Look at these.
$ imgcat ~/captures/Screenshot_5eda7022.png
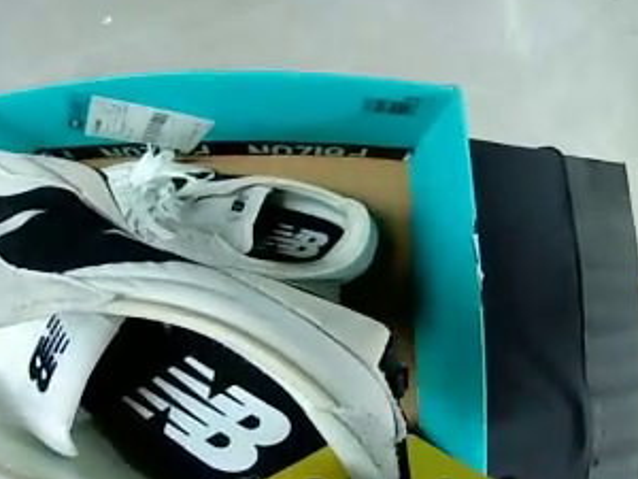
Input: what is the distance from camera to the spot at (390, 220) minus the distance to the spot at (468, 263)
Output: The spot at (390, 220) sits 0.5 ft further back.
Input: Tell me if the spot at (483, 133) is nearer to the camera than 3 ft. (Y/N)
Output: N
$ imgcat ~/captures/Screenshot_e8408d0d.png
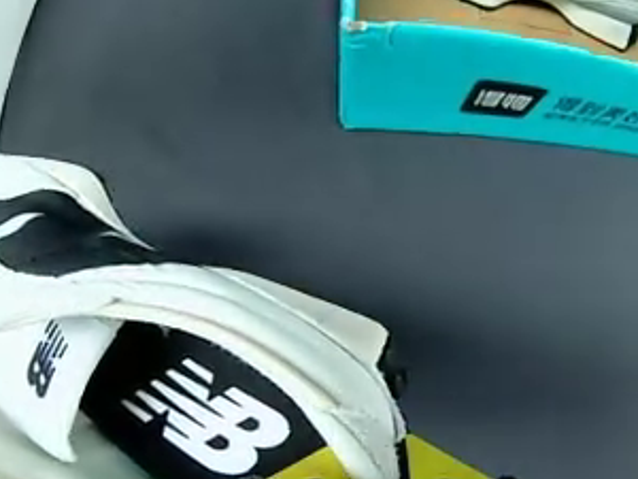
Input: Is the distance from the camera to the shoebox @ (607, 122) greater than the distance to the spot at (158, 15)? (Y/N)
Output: N
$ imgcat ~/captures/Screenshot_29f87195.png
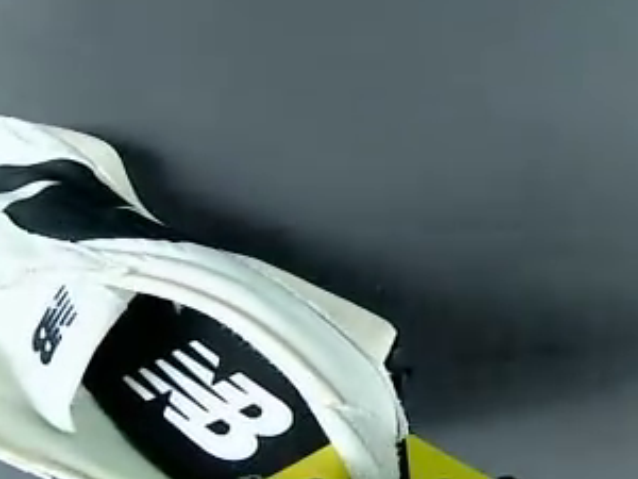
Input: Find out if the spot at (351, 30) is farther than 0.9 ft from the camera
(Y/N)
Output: N
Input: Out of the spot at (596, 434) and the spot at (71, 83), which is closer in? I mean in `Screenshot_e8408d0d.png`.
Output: The spot at (596, 434), it seems.
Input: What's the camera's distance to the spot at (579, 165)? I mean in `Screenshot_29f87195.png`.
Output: Looks like 0.6 ft.
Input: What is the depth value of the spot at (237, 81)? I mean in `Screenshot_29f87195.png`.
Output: Its depth is about 0.7 ft.
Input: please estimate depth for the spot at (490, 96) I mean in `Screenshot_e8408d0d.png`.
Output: Somewhere near 1.0 ft.
